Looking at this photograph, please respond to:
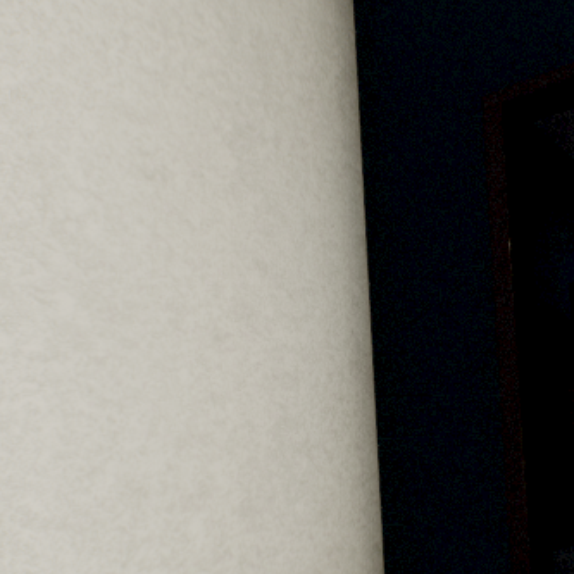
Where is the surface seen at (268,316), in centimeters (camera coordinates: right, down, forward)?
(-5, 12, 207)

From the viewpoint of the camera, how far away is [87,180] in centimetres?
168

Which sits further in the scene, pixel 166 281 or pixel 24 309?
pixel 166 281

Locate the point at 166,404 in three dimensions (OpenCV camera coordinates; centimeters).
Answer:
(-36, 37, 172)

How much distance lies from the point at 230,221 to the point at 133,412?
738mm

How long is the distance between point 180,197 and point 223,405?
27.3 inches

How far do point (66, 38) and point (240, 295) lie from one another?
88 cm

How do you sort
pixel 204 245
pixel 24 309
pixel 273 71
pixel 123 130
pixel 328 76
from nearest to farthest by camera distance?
pixel 24 309 → pixel 123 130 → pixel 204 245 → pixel 273 71 → pixel 328 76

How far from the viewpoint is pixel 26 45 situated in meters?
1.63

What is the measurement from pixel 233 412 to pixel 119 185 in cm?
79

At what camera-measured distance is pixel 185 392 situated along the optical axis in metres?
1.77

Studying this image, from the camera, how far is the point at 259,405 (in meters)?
1.97

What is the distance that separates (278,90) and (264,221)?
55cm

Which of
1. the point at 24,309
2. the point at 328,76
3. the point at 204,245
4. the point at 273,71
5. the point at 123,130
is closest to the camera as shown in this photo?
the point at 24,309

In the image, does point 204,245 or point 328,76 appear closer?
point 204,245

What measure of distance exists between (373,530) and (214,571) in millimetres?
855

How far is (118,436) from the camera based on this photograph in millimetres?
1602

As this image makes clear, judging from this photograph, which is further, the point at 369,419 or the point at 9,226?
the point at 369,419

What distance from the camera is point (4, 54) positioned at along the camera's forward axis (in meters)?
1.58

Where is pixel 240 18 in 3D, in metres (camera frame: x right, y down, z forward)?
(-0.15, -0.96, 2.20)

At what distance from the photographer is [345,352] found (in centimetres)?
235

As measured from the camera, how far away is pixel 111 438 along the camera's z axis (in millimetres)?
1587

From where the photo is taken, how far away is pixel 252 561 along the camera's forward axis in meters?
1.84
